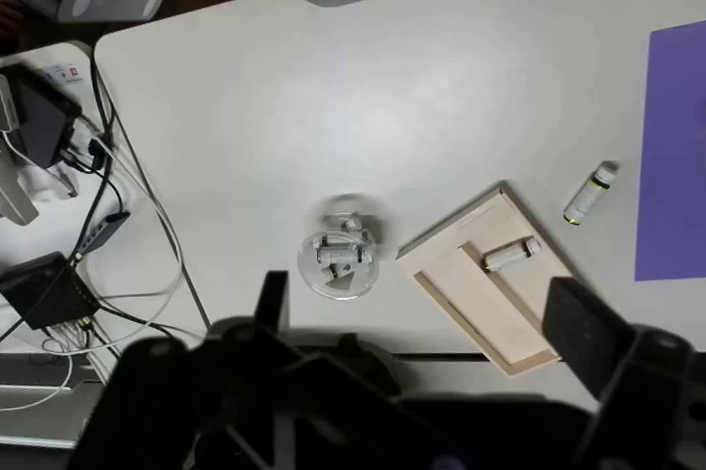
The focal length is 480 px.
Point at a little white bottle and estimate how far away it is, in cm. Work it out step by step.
Position in the image: (590, 193)
Edges: (568, 221), (611, 168)
Size in pixels = sqrt((611 - 568)^2 + (221 - 168)^2) = 68 px
Actual size: about 8.3 cm
Depth = focal length * actual size / size in pixels = 480 * 8.3 / 68 = 58.6 cm
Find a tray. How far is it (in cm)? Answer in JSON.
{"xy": [448, 234], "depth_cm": 66.9}
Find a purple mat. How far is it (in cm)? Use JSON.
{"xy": [684, 202], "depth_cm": 60.1}
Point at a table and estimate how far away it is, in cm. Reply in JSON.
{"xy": [262, 144], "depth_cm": 68.8}
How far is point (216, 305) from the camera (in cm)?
87.9
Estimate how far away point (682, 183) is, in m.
0.59
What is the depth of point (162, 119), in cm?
70.3
